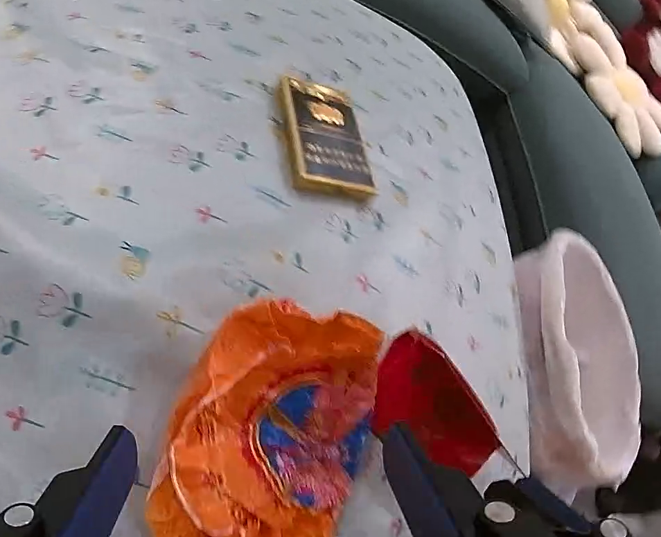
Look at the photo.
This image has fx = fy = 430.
Operator: Let me know whether the orange wrapper at pixel (265, 454) is farther from the camera than 8 centimetres.
Robot: Yes.
Operator: Judging from the image, how far is pixel (604, 409) from pixel (192, 334)? Round it.
Robot: Estimated: 49 centimetres.
Operator: what is distance of pixel (314, 444) to the camera
Round it.
Robot: Looks like 17 centimetres.
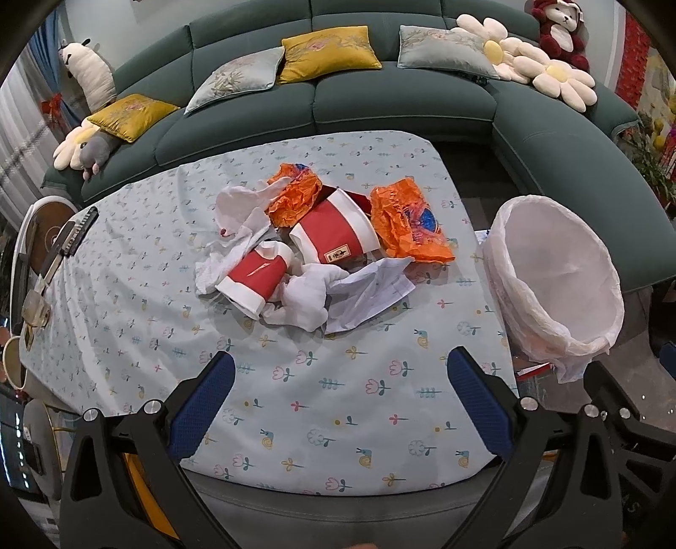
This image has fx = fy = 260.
Operator: Let me know whether pixel (250, 89) is farther from the camera than 200 centimetres.
Robot: No.
Operator: Judging from the image, how far is the larger red cup at pixel (334, 237) from the small red cup at pixel (254, 281)? Round it.
Robot: Estimated: 10 centimetres.
Operator: what is distance of the small red cup at pixel (254, 281) to the camera
Round it.
Robot: Looks like 27 centimetres.
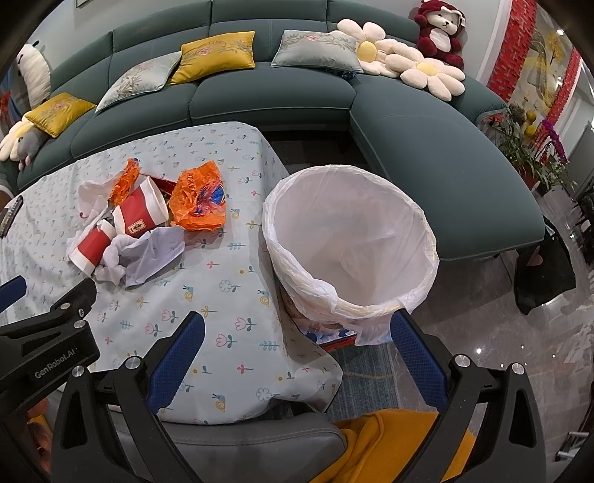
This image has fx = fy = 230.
Operator: Let me know whether the trash bin at pixel (351, 237) is farther from the camera than 20 centimetres.
Robot: Yes.
Operator: Judging from the image, how far is pixel (341, 230) from the trash bin at pixel (351, 237)? Round it.
Robot: Estimated: 3 centimetres.
Operator: what is distance of pixel (396, 193) to the camera
Round it.
Robot: Looks like 35 centimetres.
